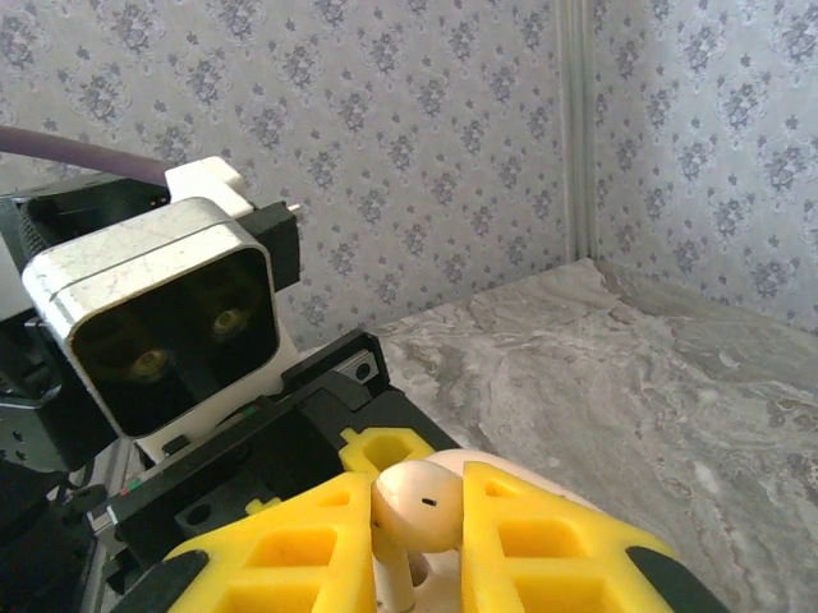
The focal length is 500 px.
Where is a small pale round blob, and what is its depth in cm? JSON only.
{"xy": [416, 494], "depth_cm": 8.1}
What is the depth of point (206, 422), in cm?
14.7
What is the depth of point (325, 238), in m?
0.71
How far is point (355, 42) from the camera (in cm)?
64.4
